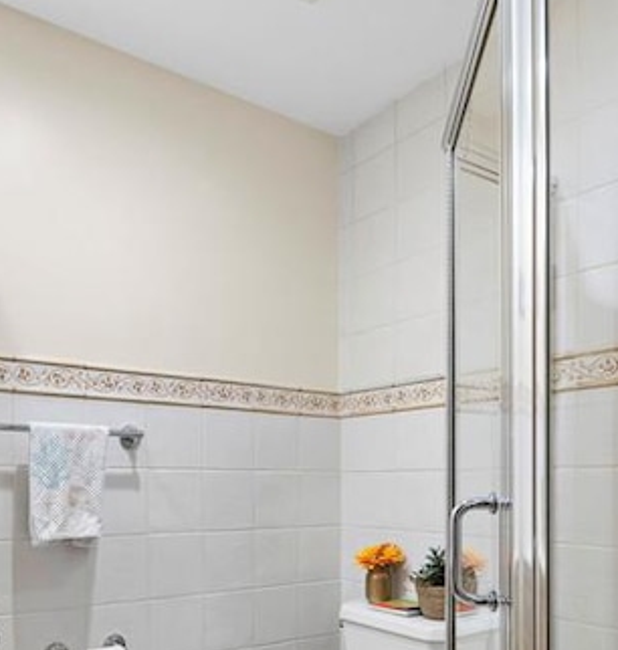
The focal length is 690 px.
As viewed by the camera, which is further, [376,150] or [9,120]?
[376,150]

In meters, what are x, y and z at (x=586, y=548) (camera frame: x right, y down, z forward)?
(0.52, 0.43, 1.33)

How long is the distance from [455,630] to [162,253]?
1.34 metres

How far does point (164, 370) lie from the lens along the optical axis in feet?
6.68

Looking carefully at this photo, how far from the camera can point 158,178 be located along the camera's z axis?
215 centimetres

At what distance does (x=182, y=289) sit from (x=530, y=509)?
1414mm

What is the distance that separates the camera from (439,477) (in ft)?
6.75

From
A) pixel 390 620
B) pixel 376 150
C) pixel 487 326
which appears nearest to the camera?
pixel 487 326

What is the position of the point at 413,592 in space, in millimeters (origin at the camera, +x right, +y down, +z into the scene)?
(321, 829, 2071)

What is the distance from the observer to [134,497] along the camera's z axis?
188 centimetres

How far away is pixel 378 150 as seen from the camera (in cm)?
251

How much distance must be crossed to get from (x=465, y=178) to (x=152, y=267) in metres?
0.92

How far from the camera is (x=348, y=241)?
257 cm

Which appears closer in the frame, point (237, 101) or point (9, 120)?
point (9, 120)

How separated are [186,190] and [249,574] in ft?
4.02

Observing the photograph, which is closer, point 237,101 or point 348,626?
point 348,626

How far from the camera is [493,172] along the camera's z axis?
1276 millimetres

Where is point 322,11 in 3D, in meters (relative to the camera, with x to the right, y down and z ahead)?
(0.02, -0.82, 2.06)

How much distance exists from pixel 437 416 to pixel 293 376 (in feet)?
1.67

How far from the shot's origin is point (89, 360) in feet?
6.18

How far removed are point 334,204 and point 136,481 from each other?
126 cm

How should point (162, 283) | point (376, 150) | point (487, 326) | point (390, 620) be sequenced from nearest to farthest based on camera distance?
point (487, 326)
point (390, 620)
point (162, 283)
point (376, 150)

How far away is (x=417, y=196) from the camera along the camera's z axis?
2334 mm
